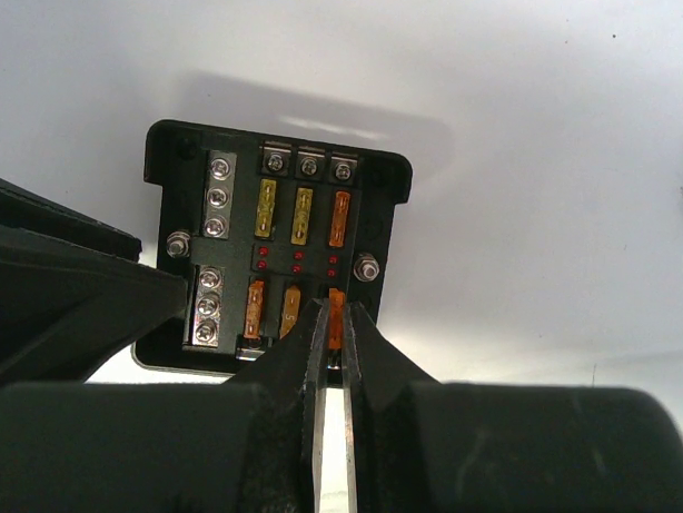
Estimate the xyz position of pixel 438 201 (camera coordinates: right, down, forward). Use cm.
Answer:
(4.1, -2.3, 18.4)

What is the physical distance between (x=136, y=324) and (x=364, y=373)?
0.09 meters

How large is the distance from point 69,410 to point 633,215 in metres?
0.22

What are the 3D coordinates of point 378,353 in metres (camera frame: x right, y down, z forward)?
(0.008, 0.021, 0.096)

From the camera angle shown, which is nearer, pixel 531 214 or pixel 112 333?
pixel 112 333

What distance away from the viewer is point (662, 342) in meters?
0.20

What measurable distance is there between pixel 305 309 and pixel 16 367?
7.5 cm

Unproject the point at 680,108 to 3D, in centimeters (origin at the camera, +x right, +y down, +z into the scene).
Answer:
(14.6, -6.4, 18.6)

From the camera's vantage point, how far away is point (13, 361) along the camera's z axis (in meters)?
0.11

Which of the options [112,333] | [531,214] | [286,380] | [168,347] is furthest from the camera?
[531,214]

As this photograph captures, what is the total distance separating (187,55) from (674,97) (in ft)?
0.67

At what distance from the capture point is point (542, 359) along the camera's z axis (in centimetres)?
19.9

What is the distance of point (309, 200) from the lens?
0.496 ft

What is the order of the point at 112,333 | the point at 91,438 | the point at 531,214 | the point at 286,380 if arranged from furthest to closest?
the point at 531,214 > the point at 112,333 > the point at 286,380 > the point at 91,438

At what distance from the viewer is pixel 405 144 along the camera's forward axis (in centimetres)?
18.0

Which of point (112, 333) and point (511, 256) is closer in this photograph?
point (112, 333)

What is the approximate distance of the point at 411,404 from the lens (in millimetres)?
40

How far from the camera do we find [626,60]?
18.1cm

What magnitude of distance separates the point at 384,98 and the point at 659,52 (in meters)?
0.12

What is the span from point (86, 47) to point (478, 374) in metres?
0.21

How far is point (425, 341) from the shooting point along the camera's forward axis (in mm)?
193

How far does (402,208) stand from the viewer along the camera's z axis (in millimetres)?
183

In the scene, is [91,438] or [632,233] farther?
[632,233]
